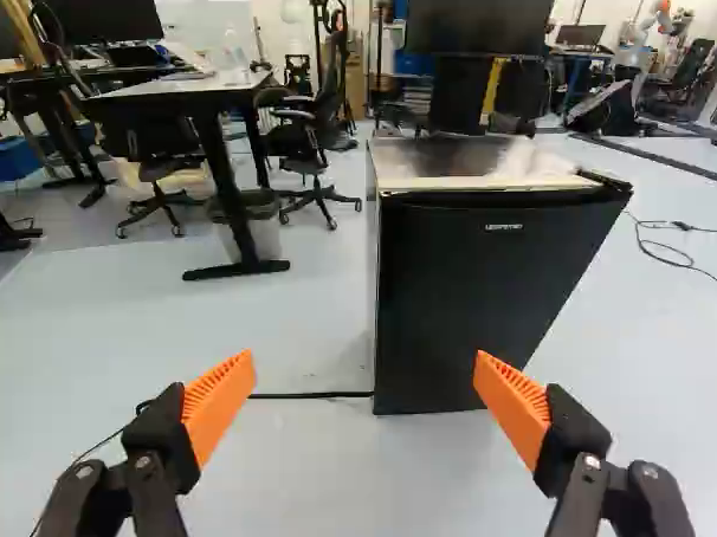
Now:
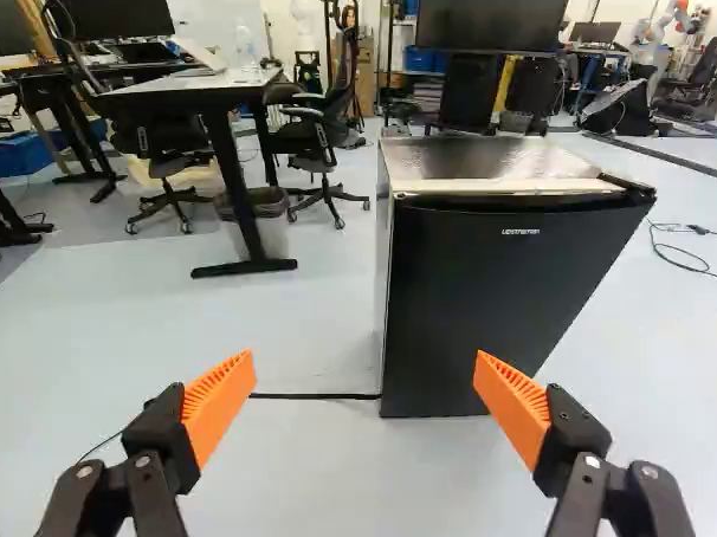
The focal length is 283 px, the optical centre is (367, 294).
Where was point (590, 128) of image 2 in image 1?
[577, 129]
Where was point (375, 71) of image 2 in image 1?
[365, 74]
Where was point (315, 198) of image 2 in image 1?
[306, 199]
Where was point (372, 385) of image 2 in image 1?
[364, 383]
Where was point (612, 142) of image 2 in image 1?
[598, 142]
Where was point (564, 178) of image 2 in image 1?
[547, 175]
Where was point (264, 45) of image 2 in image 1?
[254, 49]
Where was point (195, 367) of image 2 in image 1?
[188, 369]
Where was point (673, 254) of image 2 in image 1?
[658, 250]
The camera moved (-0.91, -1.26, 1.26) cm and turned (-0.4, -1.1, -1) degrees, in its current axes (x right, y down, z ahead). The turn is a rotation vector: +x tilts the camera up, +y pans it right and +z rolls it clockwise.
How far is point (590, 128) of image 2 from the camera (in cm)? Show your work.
In image 1: (577, 129)
Lens distortion: small
With the camera's turn undone = (577, 129) rotated by (0.4, 1.1, 1) degrees = (589, 128)
Parallax in x = 589 - 590 = -1 px, too small to triangulate
Depth ~ 451.9 cm
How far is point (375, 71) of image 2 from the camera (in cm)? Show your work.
In image 1: (365, 74)
Lens distortion: small
With the camera's turn undone = (365, 74) rotated by (0.4, 1.1, 1) degrees = (374, 71)
Parallax in x = 374 - 375 = -1 px, too small to triangulate
Depth ~ 435.3 cm
